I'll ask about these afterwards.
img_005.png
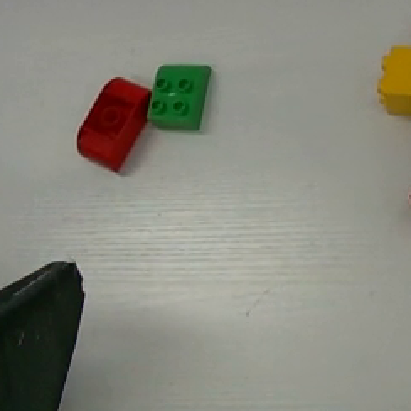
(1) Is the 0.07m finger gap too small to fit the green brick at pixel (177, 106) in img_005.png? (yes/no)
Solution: no
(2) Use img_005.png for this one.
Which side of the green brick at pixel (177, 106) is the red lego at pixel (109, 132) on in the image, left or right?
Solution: left
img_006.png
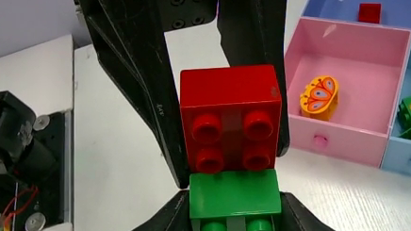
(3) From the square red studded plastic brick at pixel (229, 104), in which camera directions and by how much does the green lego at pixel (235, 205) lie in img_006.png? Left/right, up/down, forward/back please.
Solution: right 0.002m, down 0.033m and forward 0.015m
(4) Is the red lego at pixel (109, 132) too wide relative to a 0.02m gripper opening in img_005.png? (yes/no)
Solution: yes
